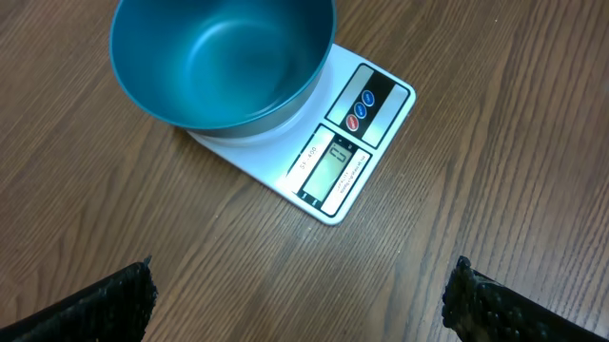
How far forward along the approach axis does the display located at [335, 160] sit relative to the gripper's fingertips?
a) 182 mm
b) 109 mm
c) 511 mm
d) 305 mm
a
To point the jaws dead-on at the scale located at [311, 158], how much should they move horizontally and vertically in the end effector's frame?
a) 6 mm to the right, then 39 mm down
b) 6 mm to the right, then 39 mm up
a
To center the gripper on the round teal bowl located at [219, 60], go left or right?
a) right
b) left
b
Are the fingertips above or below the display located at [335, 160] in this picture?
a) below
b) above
a
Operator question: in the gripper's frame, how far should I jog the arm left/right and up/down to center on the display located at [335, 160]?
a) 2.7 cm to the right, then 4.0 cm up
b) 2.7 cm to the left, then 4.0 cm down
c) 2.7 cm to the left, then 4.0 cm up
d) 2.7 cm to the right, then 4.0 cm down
d
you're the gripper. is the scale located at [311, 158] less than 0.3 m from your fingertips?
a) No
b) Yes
b
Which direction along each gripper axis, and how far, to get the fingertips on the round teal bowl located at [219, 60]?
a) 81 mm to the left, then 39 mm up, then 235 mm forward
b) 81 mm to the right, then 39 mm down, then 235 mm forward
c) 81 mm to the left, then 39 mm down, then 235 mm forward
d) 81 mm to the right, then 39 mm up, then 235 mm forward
a
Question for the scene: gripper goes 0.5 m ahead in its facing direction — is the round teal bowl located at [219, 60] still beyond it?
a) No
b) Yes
a
